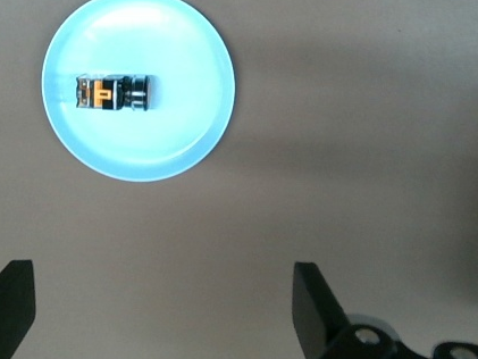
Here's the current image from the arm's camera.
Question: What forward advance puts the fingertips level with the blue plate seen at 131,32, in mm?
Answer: Approx. 269 millimetres.

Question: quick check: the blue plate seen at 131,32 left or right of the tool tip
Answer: Left, I think.

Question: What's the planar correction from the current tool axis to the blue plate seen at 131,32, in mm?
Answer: It's 47 millimetres to the left and 123 millimetres up.

